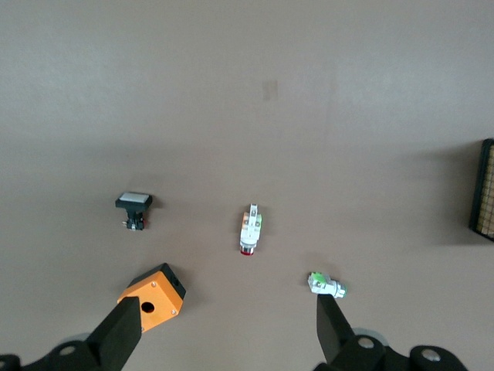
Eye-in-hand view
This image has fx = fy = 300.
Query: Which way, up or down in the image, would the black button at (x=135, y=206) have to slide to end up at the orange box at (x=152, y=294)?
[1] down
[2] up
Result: [1] down
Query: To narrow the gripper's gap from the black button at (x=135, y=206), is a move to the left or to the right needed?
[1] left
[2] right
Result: [1] left
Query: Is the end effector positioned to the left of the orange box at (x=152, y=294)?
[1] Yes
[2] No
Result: [2] No
